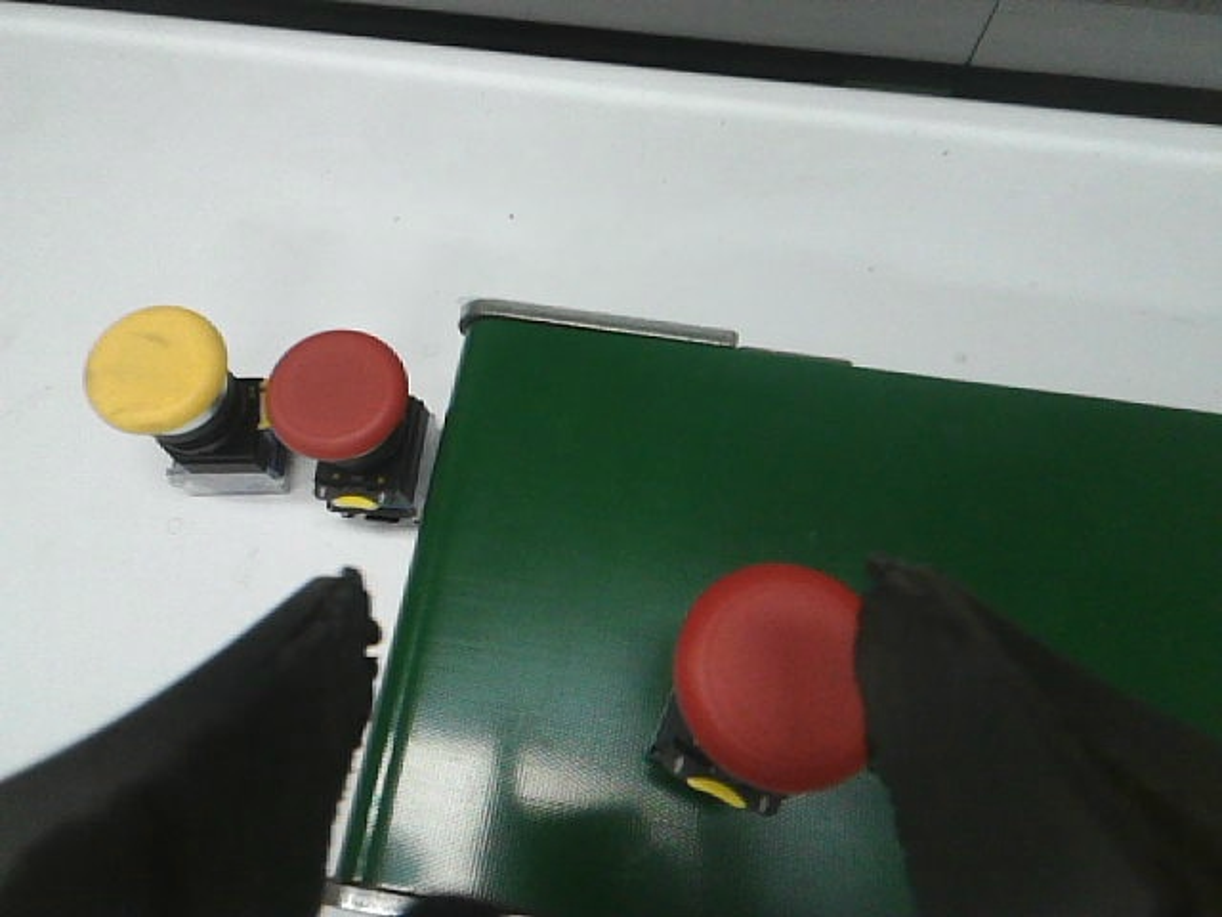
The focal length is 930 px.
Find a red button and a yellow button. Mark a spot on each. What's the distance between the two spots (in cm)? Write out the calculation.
Red button: at (766, 673), depth ≈ 16.5 cm
Yellow button: at (159, 363), depth ≈ 25.7 cm
Gap in the image plane ≈ 16.2 cm
Depth gap = 25.7 - 16.5 = 9.2 cm
Total distance = sqrt(gap in the image plane^2 + depth gap^2) = sqrt(16.2^2 + 9.2^2) = 18.6 cm
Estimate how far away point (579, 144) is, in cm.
37.7
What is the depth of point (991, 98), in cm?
39.0
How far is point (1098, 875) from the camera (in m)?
0.07
